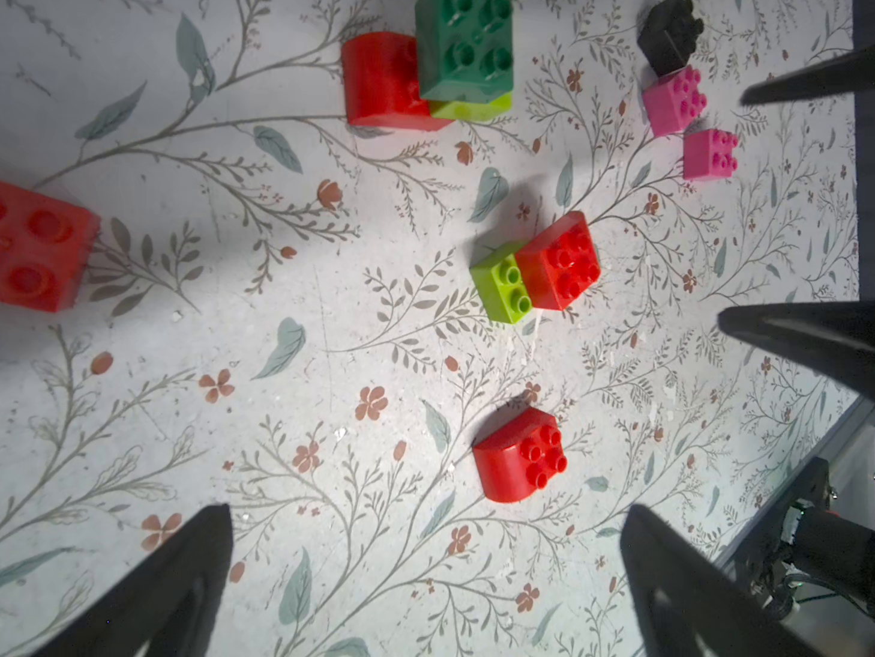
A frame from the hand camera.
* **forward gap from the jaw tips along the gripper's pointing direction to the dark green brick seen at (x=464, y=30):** 11 centimetres
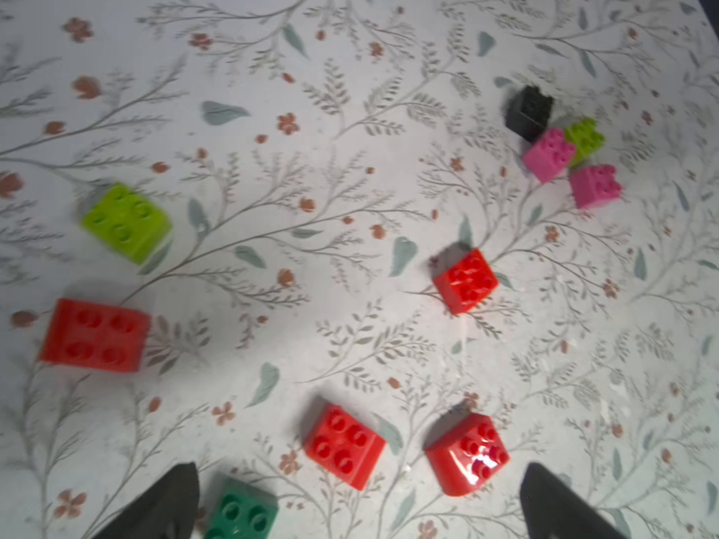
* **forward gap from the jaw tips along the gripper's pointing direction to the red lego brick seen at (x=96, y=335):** 8 centimetres
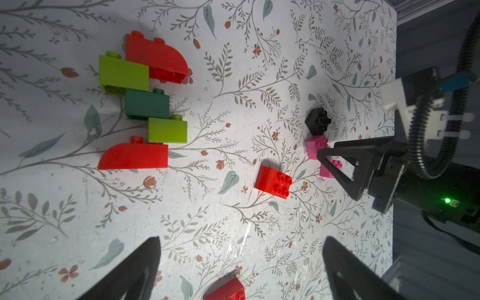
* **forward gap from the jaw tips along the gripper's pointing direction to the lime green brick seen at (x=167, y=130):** 7 centimetres
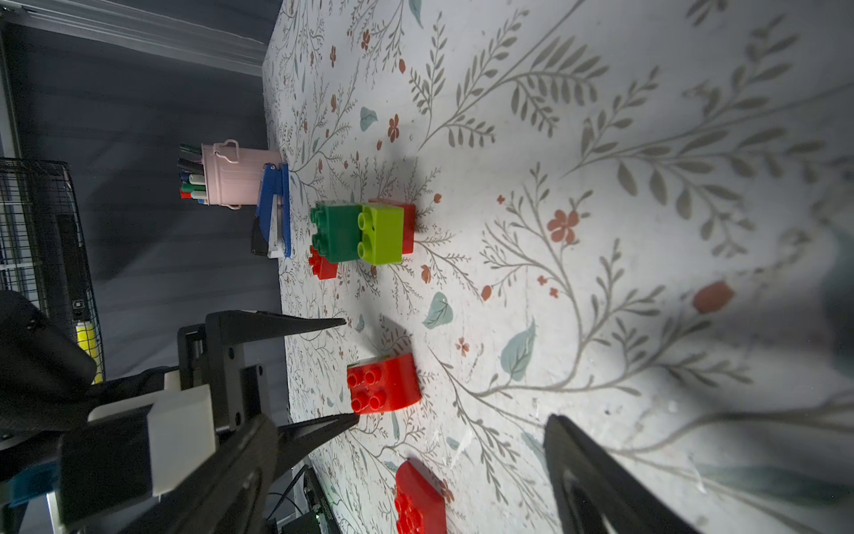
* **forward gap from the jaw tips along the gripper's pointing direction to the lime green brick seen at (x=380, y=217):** 10 centimetres
